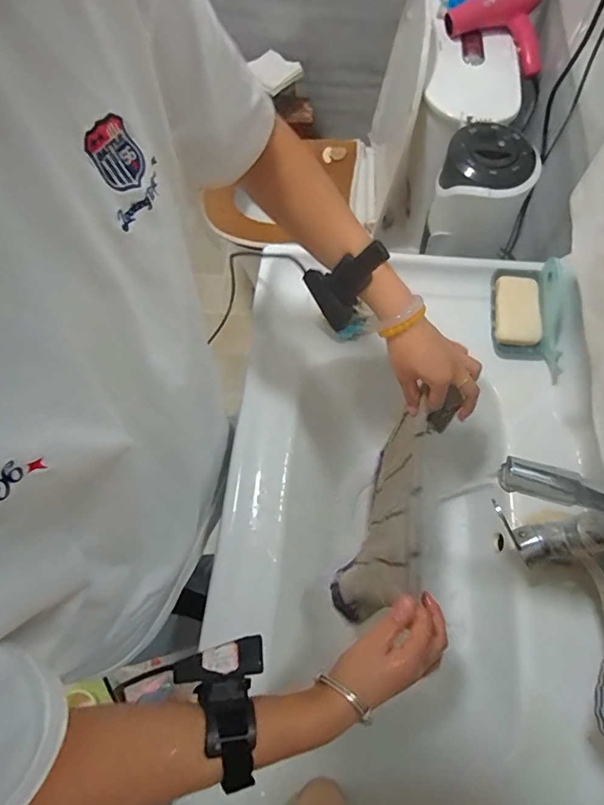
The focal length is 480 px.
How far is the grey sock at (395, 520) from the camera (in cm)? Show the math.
Edges: (449, 388), (359, 624)
Physical size ≈ 29.8 cm
Size in the image = √((449 − 359)² + (624 − 388)²) = 253 px
Depth = focal length × physical size / size in the image = 480 × 29.8 / 253 = 56.5 cm
